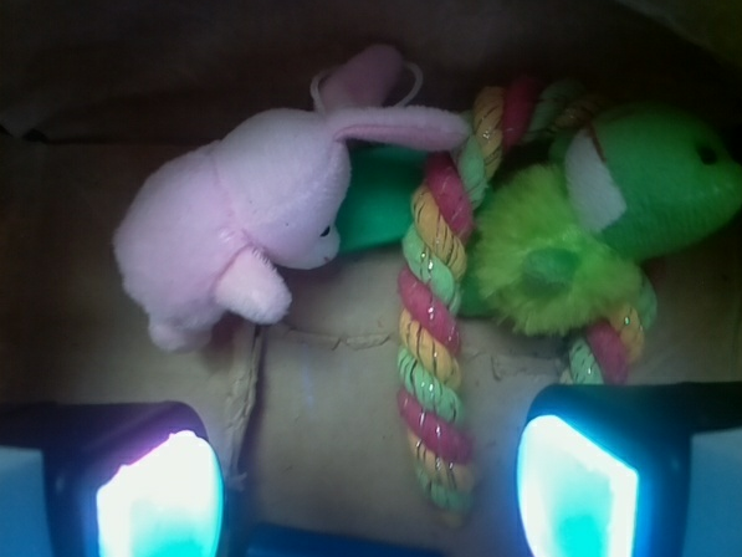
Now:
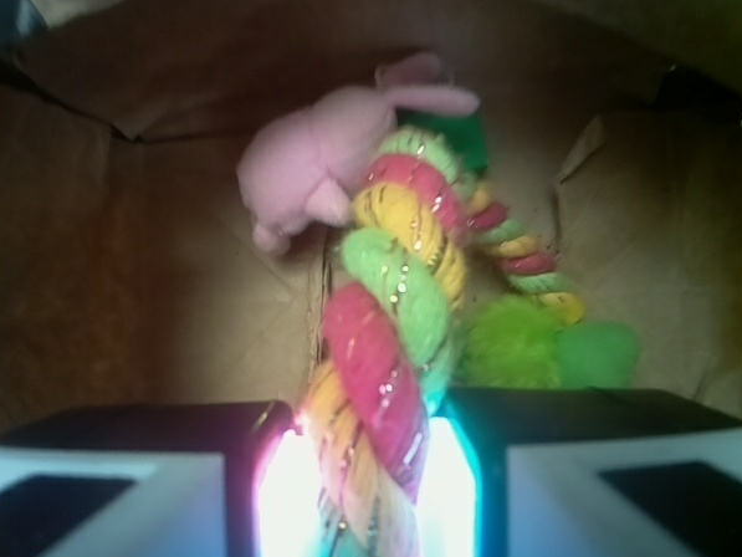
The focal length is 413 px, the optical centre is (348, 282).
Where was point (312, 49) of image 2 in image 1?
[263, 36]
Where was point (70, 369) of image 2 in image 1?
out of view
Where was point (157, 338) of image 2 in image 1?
[33, 401]
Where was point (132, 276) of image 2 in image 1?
[11, 315]
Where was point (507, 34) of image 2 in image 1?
[540, 45]
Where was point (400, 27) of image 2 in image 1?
[389, 17]
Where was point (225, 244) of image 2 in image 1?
hidden
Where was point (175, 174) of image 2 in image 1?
[82, 187]
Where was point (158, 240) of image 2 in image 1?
[49, 271]
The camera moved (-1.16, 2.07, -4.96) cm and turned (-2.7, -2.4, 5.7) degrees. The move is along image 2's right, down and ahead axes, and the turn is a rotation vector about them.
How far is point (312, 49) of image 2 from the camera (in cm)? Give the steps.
In image 1: (263, 36)
Lens distortion: too large to triangulate
Estimated depth ≈ 15.8 cm
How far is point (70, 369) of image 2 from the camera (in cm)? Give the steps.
In image 1: out of view, so can't triangulate
Estimated depth ≈ 17.1 cm
